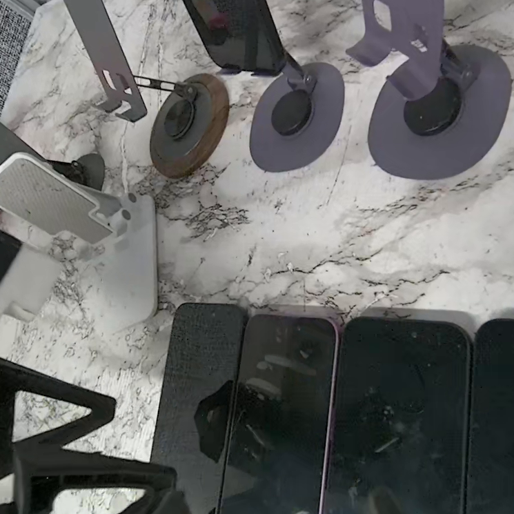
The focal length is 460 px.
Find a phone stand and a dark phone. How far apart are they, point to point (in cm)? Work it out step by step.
Phone stand: at (464, 99), depth ≈ 26.9 cm
Dark phone: at (399, 392), depth ≈ 23.9 cm
Gap across the image ≈ 15.8 cm
Depth gap = 26.9 - 23.9 = 3.0 cm
Straight-line distance = √(gap across the image² + depth gap²) = √(15.8² + 3.0²) = 16.1 cm
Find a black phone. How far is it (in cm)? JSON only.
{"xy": [289, 346], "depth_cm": 28.5}
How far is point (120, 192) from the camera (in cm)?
46.1
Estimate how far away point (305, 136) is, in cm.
33.5
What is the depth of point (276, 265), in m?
0.322
